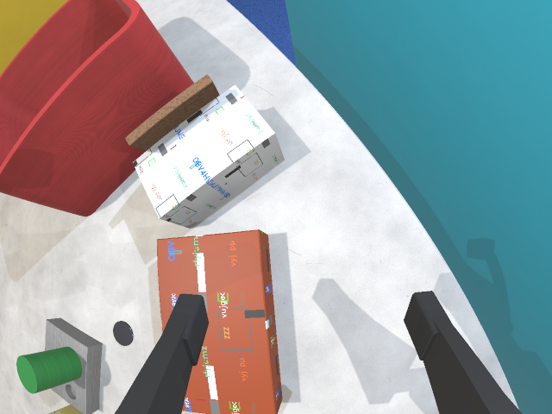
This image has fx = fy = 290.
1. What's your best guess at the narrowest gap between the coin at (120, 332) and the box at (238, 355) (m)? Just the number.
0.06
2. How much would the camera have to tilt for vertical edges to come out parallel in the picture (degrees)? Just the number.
75
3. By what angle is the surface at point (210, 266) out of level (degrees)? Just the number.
0
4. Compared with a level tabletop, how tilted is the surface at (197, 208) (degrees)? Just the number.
90
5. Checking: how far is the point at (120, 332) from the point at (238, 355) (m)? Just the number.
0.13
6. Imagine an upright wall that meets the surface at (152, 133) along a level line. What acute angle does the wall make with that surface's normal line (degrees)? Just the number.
74
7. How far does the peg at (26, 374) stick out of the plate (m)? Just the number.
0.06
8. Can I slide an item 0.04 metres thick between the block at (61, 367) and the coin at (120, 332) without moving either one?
No
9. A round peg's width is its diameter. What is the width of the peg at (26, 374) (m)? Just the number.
0.04
